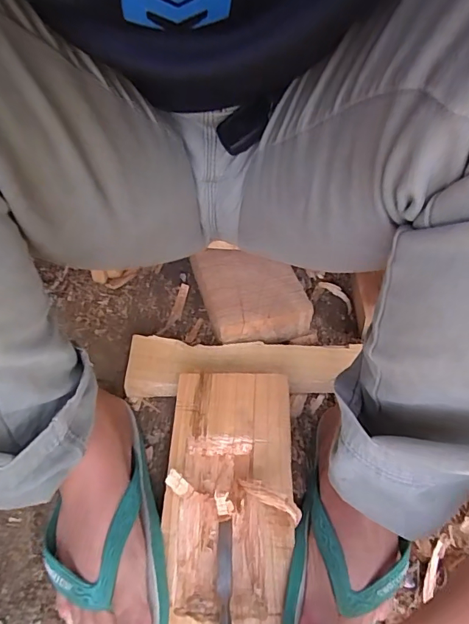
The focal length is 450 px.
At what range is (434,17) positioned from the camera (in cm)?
13.3

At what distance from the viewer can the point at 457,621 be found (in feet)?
0.76

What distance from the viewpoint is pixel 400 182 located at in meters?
0.16

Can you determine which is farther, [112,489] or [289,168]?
[112,489]

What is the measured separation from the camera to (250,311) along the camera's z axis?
1.786ft

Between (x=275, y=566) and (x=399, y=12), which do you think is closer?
(x=399, y=12)

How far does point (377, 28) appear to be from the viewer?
168 millimetres

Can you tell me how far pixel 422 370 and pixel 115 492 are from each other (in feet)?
0.95

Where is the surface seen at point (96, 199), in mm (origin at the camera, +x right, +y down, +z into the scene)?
(-85, -69, 277)

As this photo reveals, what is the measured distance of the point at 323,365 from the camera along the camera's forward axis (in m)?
0.52

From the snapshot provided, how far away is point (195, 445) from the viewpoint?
445mm

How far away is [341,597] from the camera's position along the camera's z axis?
35.1 centimetres

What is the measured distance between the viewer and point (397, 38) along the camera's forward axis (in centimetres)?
15.4

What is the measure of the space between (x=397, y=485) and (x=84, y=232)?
26.0cm

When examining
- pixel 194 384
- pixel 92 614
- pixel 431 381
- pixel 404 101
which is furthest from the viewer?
pixel 194 384

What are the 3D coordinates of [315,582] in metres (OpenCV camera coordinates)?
(0.065, 0.217, 0.360)

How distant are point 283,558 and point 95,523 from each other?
0.531 feet

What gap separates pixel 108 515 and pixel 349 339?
36.7cm

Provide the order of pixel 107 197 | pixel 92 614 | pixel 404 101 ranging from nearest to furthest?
pixel 404 101 → pixel 107 197 → pixel 92 614

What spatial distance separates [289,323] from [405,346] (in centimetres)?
34.1

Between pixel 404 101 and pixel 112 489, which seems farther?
pixel 112 489

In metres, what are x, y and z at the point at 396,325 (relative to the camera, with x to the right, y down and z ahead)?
(0.079, 0.006, 0.218)

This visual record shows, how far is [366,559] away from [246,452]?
0.456 ft
